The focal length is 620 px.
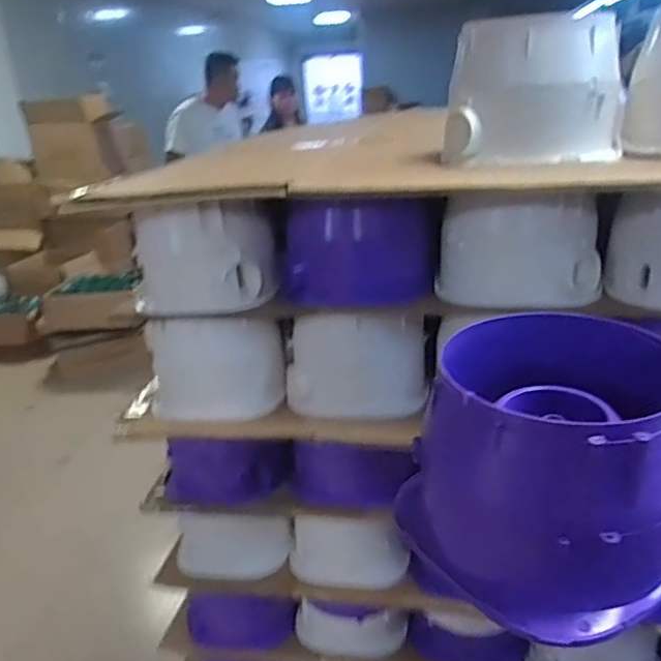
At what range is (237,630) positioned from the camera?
729 millimetres

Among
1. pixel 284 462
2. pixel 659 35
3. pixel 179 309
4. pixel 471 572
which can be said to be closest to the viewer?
pixel 471 572

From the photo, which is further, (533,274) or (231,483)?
(231,483)

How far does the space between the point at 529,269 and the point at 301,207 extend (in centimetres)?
20.0

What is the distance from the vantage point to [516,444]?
253 millimetres

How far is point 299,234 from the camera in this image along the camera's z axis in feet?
1.806

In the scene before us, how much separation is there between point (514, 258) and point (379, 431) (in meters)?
0.183

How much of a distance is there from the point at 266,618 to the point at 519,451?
0.583m

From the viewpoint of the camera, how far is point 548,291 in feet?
1.668

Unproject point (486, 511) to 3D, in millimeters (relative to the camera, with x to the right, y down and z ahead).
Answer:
(75, 88, 292)

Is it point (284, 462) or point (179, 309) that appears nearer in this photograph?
point (179, 309)

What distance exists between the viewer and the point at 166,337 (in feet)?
1.910

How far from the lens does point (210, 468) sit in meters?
0.645

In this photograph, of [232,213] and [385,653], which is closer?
[232,213]

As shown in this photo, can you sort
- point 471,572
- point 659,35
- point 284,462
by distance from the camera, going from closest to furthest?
point 471,572, point 659,35, point 284,462

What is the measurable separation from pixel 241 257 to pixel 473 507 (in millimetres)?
333

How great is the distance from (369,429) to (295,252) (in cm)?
16.9

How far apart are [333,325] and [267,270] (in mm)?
81

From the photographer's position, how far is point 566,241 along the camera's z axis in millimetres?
498

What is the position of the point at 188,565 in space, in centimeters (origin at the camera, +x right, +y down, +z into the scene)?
(-16.7, 27.6, 70.6)

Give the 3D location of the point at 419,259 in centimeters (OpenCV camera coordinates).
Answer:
(7.8, -6.2, 55.0)

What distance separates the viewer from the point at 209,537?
0.716m

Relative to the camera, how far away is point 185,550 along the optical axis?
0.711 metres
